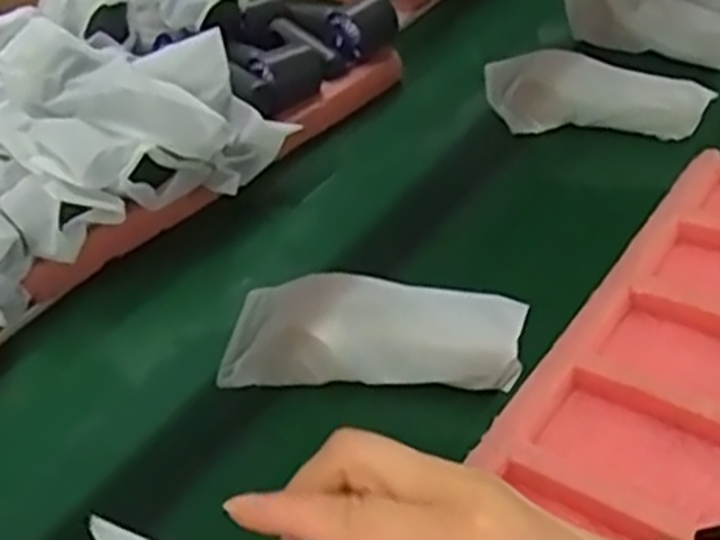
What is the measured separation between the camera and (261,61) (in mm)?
827

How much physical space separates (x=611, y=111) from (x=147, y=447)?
1.572 ft

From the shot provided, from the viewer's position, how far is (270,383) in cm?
60.5

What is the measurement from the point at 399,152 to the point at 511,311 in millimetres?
472

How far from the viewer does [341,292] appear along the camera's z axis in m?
0.588

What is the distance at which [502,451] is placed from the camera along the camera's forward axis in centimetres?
50.4

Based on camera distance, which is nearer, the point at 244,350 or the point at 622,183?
the point at 244,350

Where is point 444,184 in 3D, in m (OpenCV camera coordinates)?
(0.072, -0.073, 0.762)

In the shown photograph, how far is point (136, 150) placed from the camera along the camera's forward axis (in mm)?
696

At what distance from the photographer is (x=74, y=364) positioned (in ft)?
2.452

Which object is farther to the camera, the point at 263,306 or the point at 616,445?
the point at 263,306

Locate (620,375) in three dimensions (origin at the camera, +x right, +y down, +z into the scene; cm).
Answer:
(15.8, 6.4, 54.0)

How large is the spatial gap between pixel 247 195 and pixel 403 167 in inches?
10.44

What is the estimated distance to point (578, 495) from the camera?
48.3 cm

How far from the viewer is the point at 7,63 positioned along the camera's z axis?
73.7 centimetres

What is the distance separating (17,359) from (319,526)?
19.99 inches

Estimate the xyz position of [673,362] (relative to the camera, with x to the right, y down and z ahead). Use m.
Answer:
(0.197, 0.058, 0.558)

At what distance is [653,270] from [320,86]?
0.393 meters

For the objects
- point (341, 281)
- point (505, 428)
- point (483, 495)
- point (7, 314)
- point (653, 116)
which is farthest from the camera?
point (653, 116)

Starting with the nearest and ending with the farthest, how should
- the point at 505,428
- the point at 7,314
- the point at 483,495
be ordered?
the point at 483,495
the point at 505,428
the point at 7,314

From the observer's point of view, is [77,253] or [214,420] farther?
[77,253]

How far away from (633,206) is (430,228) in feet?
0.629

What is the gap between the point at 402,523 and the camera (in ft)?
0.937
